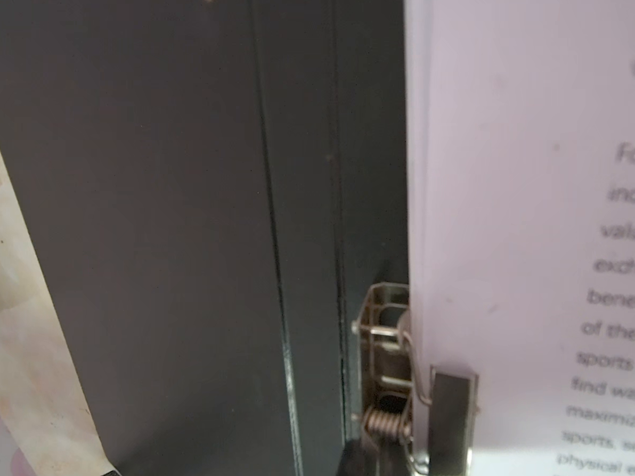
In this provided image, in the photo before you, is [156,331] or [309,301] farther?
[156,331]

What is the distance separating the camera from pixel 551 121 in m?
0.059

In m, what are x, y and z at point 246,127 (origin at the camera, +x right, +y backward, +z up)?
(-0.019, -0.108, 0.029)

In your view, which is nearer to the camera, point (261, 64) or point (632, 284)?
point (632, 284)

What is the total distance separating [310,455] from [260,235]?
8.9 centimetres

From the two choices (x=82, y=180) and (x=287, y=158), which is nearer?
(x=287, y=158)

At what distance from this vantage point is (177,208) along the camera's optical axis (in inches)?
5.55

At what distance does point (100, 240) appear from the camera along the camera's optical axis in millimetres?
191

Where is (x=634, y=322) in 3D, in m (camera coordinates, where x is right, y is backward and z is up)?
(0.058, -0.057, -0.014)

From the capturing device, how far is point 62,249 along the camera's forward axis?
230 millimetres

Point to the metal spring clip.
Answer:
(387,378)

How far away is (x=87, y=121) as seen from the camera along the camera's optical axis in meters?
0.166

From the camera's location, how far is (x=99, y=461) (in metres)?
0.386

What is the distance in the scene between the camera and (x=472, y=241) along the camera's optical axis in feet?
0.226

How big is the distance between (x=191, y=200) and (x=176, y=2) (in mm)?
55

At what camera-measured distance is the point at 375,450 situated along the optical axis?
88mm

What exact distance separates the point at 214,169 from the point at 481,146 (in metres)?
0.085

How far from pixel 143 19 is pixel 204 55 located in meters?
0.030
